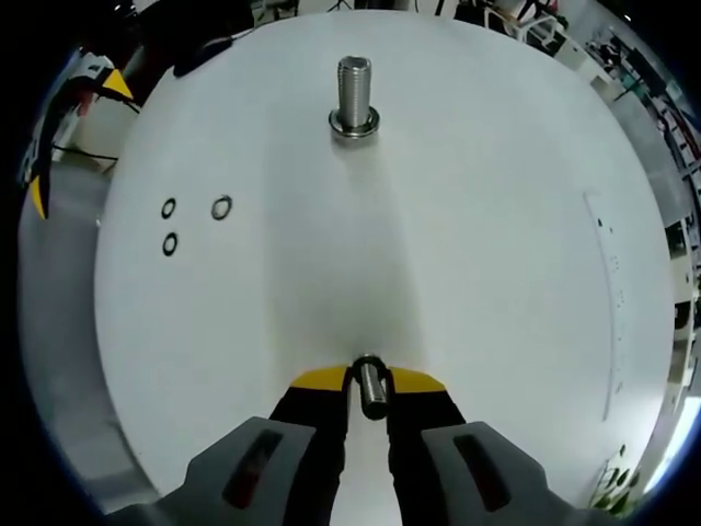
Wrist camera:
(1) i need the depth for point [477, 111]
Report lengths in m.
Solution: approx. 0.169 meters
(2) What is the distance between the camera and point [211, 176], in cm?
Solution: approx. 15.0 centimeters
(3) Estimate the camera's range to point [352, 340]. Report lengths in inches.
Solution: approx. 5.2 inches
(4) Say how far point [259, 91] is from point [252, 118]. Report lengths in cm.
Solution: approx. 4.7 centimeters
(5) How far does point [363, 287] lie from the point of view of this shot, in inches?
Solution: approx. 5.4 inches
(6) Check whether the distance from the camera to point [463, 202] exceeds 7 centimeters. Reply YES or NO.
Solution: YES
